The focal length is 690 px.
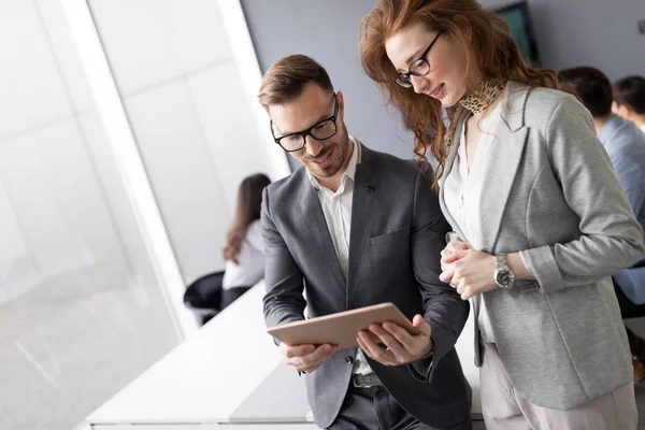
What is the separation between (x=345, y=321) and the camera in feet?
4.91

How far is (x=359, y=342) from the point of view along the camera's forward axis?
1.59m

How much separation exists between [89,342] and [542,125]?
147 inches

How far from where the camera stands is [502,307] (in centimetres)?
152

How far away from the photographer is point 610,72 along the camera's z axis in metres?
5.12

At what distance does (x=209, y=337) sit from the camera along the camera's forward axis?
3.45 metres

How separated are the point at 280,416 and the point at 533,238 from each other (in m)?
1.27

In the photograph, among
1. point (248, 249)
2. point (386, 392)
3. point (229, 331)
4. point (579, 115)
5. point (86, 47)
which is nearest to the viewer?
point (579, 115)

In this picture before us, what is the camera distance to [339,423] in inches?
76.1

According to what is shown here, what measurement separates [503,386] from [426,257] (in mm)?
385

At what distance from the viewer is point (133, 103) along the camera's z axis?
5488mm

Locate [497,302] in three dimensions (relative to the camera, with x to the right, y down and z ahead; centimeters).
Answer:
(39, 20, 153)

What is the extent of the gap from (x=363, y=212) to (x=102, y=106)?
3847mm

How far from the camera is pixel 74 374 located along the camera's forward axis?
418cm

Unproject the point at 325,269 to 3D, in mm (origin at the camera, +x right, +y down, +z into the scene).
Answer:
(7, 150, 1890)

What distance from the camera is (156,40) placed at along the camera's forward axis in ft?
18.4

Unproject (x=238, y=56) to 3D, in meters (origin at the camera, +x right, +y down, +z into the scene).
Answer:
(-0.75, -1.41, 6.07)

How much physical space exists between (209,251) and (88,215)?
1.35 m

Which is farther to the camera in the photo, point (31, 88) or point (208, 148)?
point (208, 148)

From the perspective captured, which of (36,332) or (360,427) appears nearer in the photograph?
(360,427)

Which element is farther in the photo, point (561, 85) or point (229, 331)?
point (229, 331)

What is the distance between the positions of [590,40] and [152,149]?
11.5 feet

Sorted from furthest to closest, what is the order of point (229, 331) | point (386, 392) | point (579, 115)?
point (229, 331)
point (386, 392)
point (579, 115)
